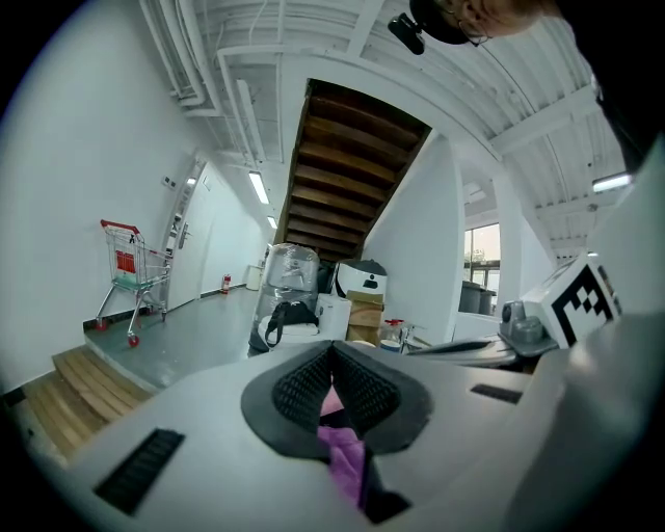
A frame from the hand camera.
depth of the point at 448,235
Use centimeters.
Approximately 107 cm
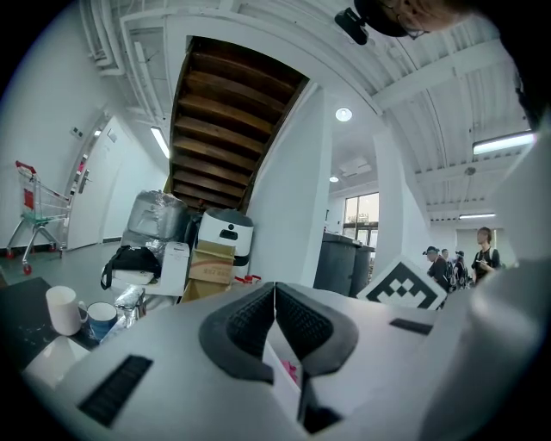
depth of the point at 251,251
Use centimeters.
Approximately 150 cm
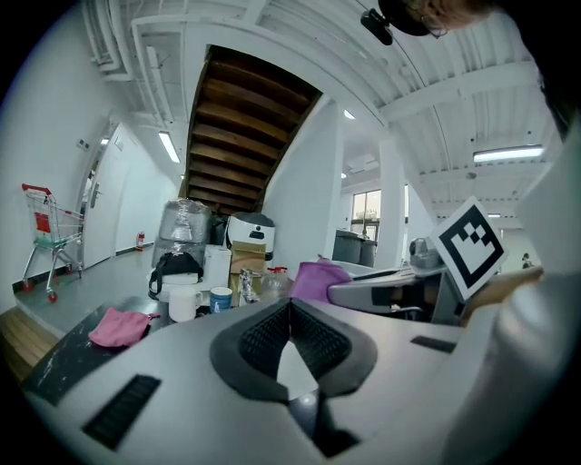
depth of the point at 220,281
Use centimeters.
Approximately 101 cm
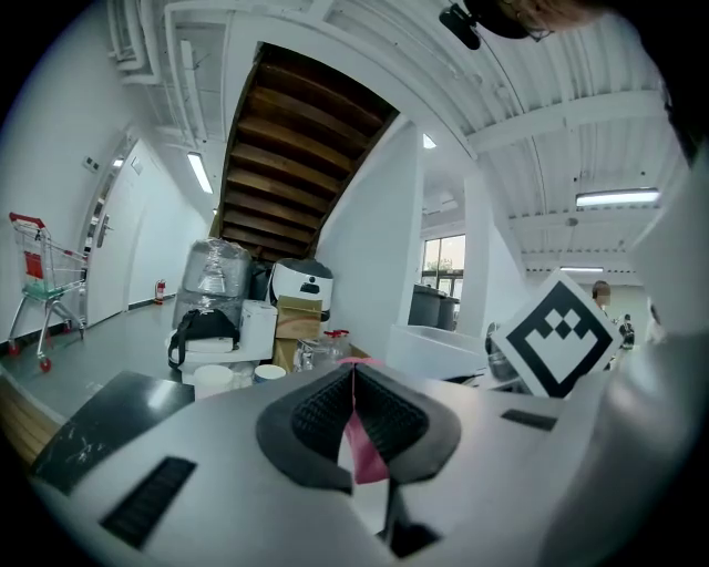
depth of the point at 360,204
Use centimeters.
Approximately 160 cm
